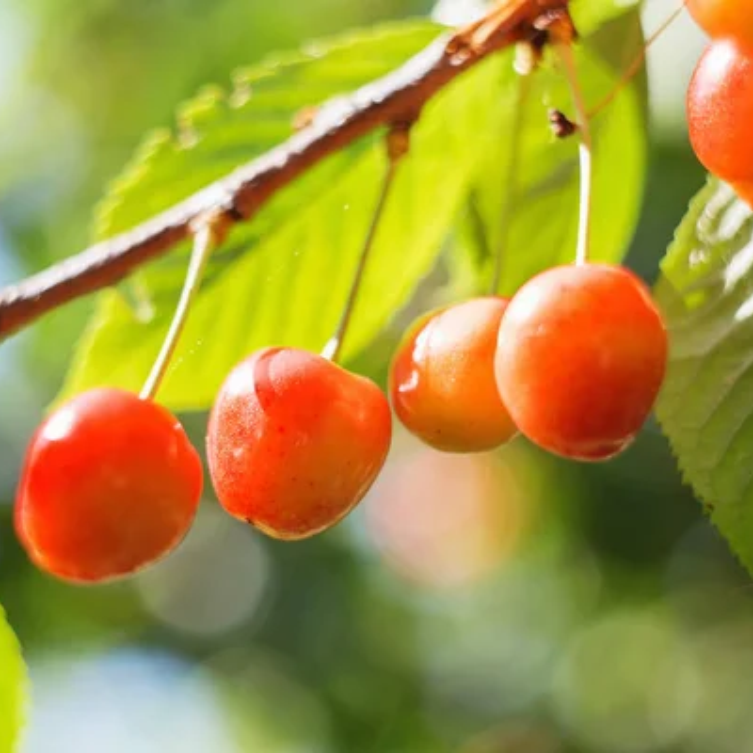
<question>Please, the length of the cluster of cherry at pixel (343, 422)?
A) 0.073 meters
B) 0.118 meters</question>
<answer>A</answer>
<question>Tell me the width of the orange cherry at pixel (106, 486) in the real world.
A) 0.040 meters
B) 0.020 meters</question>
<answer>B</answer>
<question>Check whether the width of the green leaf at pixel (334, 209) is under 0.08 meters.
A) Yes
B) No</question>
<answer>A</answer>
